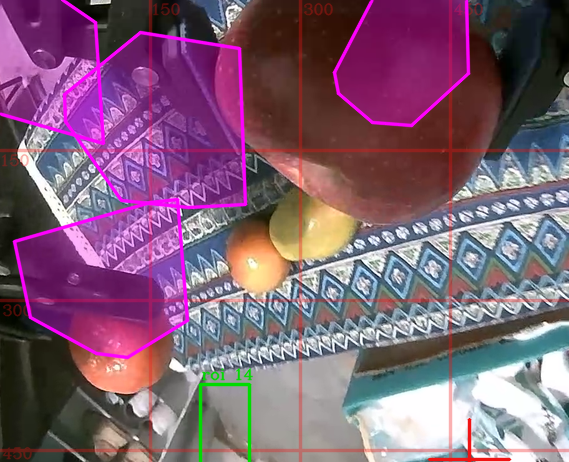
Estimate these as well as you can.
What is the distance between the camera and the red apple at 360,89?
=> 0.064 m
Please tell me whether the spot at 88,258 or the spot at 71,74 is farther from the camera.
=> the spot at 88,258
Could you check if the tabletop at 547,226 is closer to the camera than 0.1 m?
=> no
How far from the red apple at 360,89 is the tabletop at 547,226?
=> 0.276 m
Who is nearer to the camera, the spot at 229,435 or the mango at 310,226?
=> the mango at 310,226
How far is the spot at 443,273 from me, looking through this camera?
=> 0.320 m
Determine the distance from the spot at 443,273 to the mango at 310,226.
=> 0.130 m
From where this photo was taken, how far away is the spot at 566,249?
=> 0.253 m
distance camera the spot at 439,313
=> 0.328 m
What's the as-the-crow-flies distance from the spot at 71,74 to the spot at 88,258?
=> 0.244 m
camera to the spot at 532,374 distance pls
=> 0.417 m
